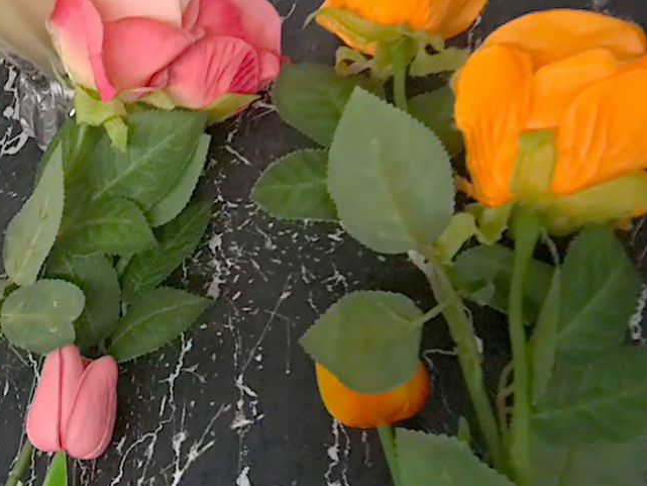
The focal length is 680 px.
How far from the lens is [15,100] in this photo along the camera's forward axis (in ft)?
1.290

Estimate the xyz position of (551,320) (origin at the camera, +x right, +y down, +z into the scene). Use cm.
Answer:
(6.9, 2.6, 26.1)

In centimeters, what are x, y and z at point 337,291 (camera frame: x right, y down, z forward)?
(0.3, 1.9, 30.3)

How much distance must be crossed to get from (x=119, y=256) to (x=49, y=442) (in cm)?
9.5

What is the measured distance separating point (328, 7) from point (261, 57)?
0.037 m

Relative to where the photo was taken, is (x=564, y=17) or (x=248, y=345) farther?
(x=248, y=345)

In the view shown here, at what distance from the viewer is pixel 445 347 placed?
0.286 m

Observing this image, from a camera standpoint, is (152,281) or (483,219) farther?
(152,281)

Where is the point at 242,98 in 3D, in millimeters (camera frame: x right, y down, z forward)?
(-39, -61, 328)

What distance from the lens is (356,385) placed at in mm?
243

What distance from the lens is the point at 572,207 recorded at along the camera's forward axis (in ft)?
0.859

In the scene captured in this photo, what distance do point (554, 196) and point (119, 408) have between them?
0.585ft

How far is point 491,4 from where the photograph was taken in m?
0.355

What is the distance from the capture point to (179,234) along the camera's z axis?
321 millimetres

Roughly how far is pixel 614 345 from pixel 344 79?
14.2 cm

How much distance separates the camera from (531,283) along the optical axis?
0.267 metres

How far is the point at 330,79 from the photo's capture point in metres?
0.329

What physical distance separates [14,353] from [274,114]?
169 mm

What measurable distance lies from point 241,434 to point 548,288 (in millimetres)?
117

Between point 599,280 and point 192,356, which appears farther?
point 192,356

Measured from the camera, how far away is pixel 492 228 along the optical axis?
27.0cm
